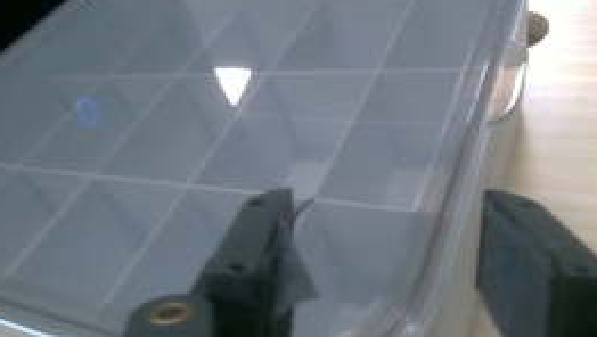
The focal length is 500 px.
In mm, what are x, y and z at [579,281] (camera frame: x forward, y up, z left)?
(68, -16, -41)

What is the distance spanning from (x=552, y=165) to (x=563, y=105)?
4.4 cm

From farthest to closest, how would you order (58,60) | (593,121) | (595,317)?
(58,60) → (593,121) → (595,317)

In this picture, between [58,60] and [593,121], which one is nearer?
[593,121]

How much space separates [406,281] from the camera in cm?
10.1

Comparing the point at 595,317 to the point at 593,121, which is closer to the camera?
the point at 595,317

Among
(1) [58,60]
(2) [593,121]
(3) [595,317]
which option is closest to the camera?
(3) [595,317]

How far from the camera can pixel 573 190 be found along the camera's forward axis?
8.72 inches

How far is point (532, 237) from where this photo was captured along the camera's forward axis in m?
0.079

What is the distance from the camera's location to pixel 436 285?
9.8 cm

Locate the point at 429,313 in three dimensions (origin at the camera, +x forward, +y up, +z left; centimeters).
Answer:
(9.3, -2.8, -2.5)

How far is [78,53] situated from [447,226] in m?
0.297

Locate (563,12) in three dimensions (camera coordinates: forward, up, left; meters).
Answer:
(0.313, 0.102, -0.174)

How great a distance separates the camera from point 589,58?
27.8 centimetres

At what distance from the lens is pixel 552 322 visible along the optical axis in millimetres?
70

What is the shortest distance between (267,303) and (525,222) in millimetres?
47

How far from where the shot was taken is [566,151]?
23.8 cm

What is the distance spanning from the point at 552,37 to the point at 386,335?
0.913ft

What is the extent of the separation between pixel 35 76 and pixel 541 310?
13.16 inches

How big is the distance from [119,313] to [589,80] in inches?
10.30

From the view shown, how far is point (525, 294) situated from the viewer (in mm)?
78

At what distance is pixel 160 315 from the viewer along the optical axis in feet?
0.231
